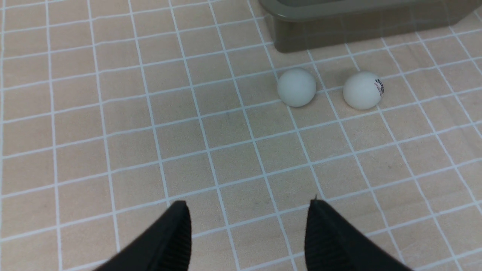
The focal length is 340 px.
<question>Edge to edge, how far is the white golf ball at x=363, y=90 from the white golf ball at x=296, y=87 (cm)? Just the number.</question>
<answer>3.2</answer>
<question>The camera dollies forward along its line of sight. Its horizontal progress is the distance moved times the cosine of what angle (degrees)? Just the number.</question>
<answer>63</answer>
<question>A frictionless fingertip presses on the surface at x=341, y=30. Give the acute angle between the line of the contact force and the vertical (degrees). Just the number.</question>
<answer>74</answer>
